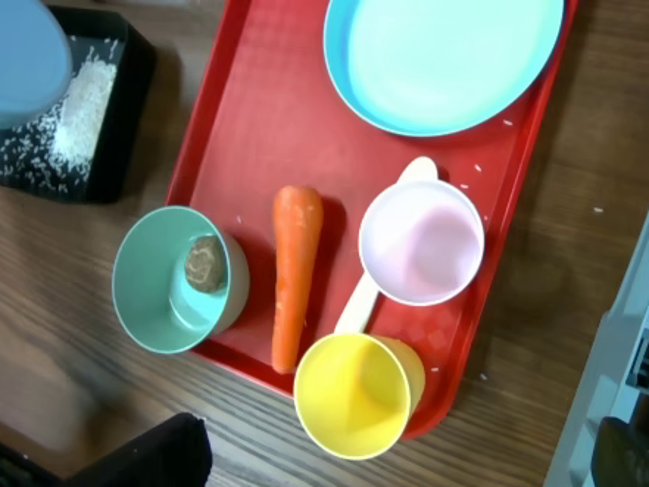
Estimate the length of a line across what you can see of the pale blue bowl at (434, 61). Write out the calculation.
True size ≈ 16.6 cm
Opposite edges: (328, 68), (542, 68)
Apparent size = 542 - 328 = 214 px
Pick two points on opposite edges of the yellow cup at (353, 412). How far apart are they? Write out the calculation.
True size ≈ 8.1 cm
Opposite edges: (345, 458), (368, 335)
Apparent size = √((368 - 345)² + (458 - 335)²) = 125 px
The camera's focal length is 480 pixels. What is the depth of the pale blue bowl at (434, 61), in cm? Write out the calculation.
Distance from the camera = focal length · true size / apparent size = 480 · 16.6 / 214 = 37.2 cm
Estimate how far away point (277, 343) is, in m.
0.376
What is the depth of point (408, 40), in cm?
38.3
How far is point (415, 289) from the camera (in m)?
0.313
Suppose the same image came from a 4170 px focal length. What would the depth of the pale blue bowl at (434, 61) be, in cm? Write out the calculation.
Distance from the camera = focal length · true size / apparent size = 4170 · 16.6 / 214 = 323.5 cm
